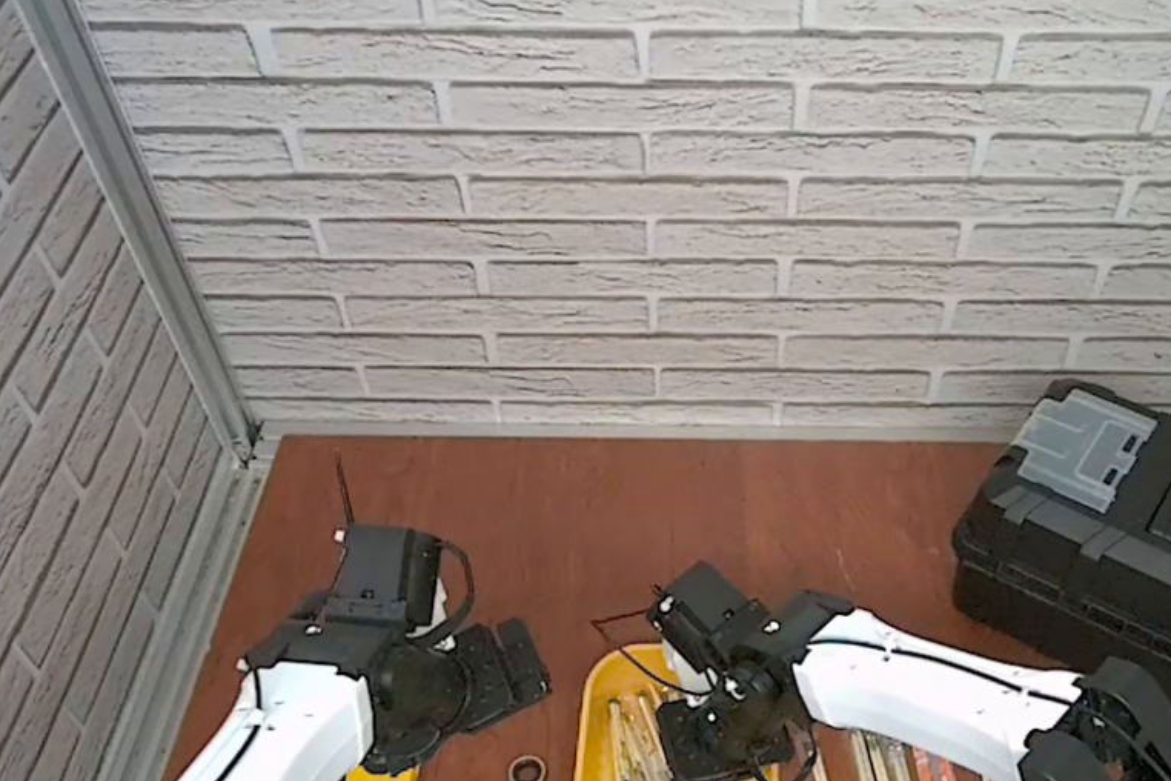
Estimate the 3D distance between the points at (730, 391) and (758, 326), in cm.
9.3
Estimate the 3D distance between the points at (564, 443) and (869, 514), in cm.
34.8
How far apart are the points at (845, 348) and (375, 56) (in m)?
0.533
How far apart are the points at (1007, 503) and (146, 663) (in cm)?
83.2
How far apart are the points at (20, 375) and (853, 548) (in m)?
0.750
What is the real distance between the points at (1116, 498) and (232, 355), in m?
0.903
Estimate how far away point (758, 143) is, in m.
1.006
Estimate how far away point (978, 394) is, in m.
1.238
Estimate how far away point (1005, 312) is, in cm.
115.7
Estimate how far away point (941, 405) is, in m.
1.247
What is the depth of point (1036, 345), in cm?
118.6
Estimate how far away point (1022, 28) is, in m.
0.924
